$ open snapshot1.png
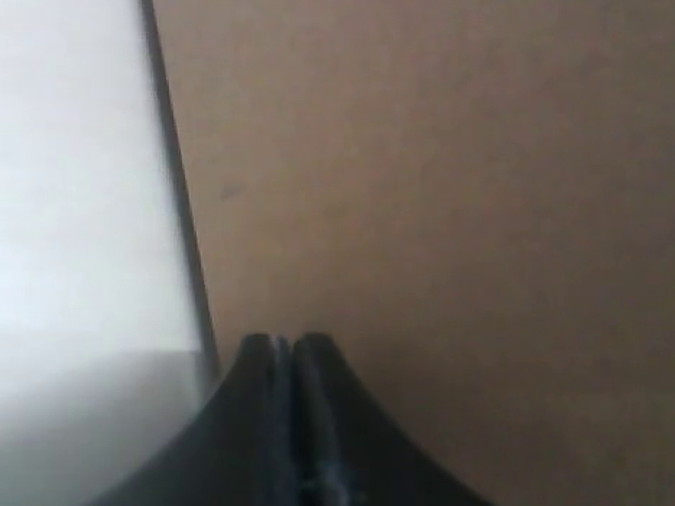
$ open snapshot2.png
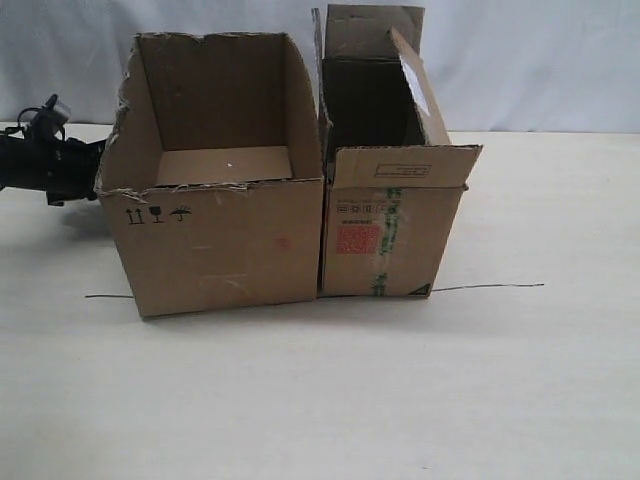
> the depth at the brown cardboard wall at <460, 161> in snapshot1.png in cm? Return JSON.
{"result_cm": 10.9}
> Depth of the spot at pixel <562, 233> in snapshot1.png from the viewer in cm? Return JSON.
{"result_cm": 9.9}
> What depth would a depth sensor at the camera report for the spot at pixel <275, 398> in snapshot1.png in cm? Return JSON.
{"result_cm": 9.4}
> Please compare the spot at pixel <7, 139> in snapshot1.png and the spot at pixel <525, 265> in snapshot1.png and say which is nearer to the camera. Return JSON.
{"result": "spot at pixel <525, 265> in snapshot1.png"}
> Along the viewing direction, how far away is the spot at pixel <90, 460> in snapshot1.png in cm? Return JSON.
{"result_cm": 14.0}
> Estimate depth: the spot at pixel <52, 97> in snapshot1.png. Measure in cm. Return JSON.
{"result_cm": 15.0}
